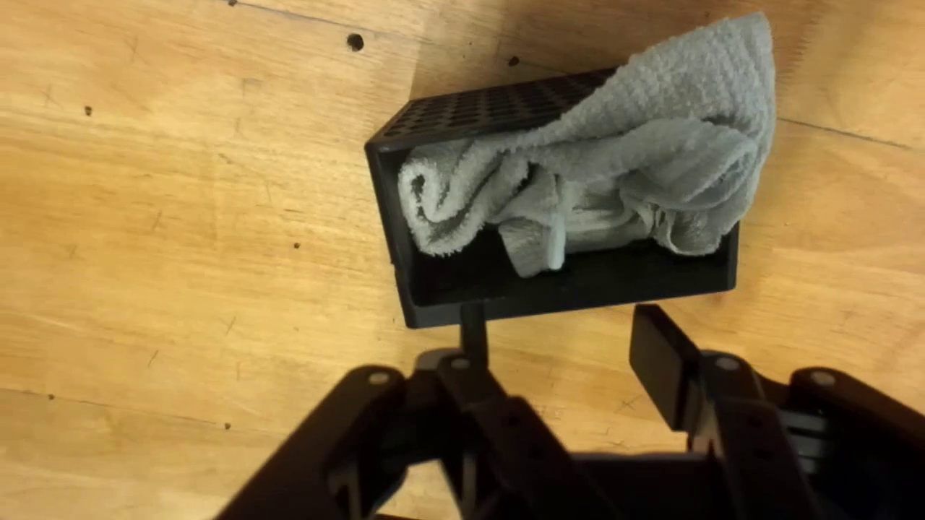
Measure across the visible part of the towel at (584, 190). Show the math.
True size: about 13.5 cm
Endpoints: (435, 255), (774, 109)
Apparent size = sqrt((774 - 435)^2 + (255 - 109)^2) = 369 px
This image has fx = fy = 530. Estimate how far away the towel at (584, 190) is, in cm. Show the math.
Depth = focal length * true size / apparent size = 530 * 13.5 / 369 = 19.4 cm
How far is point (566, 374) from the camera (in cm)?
39.1
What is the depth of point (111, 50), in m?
0.30
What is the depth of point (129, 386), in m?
0.40
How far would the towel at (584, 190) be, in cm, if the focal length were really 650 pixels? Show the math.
Depth = focal length * true size / apparent size = 650 * 13.5 / 369 = 23.8 cm
